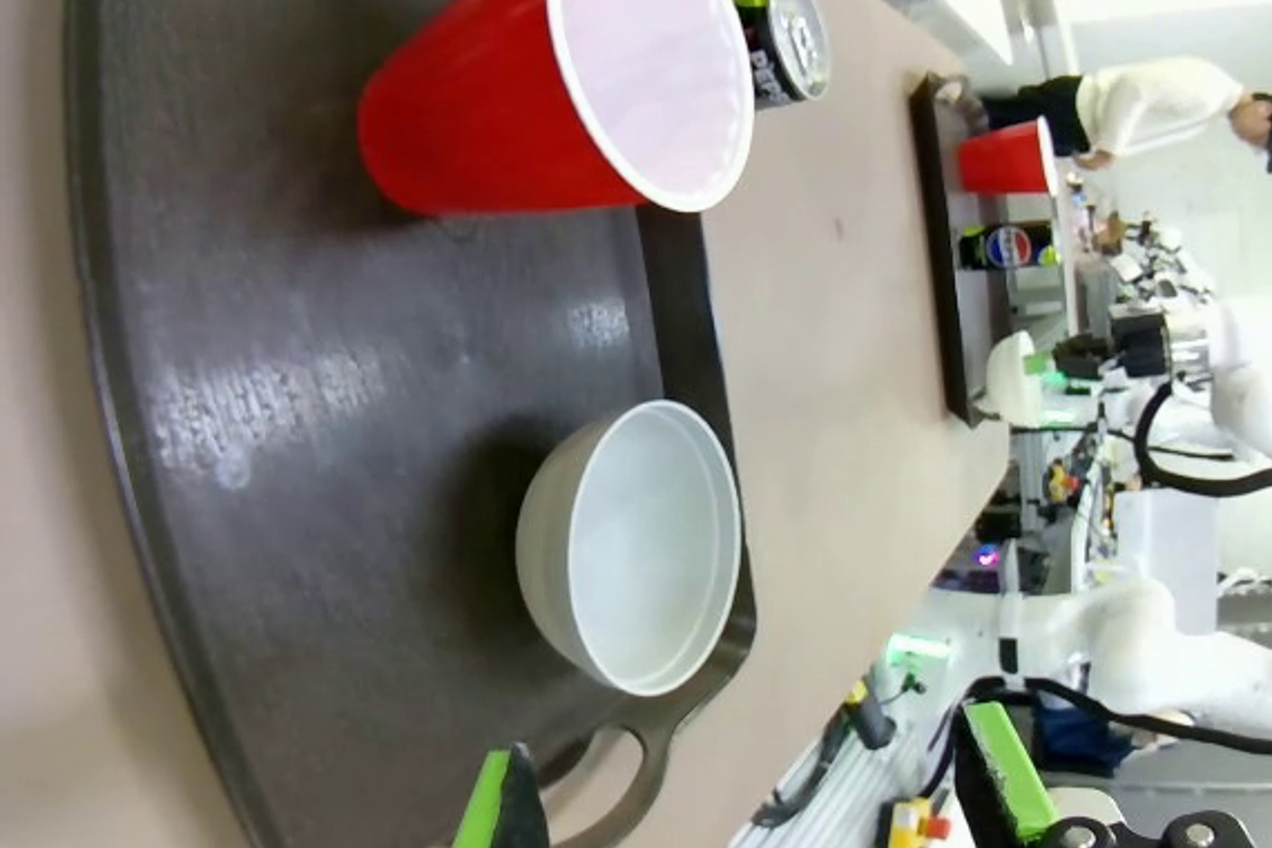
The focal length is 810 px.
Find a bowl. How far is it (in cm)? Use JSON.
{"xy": [628, 534], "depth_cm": 35.2}
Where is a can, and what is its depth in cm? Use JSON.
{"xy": [786, 32], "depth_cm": 32.8}
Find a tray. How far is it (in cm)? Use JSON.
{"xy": [340, 378], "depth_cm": 24.1}
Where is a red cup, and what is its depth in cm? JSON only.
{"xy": [483, 114], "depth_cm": 20.1}
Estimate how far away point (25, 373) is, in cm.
15.3
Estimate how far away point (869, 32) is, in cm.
69.4
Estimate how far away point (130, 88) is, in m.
0.17
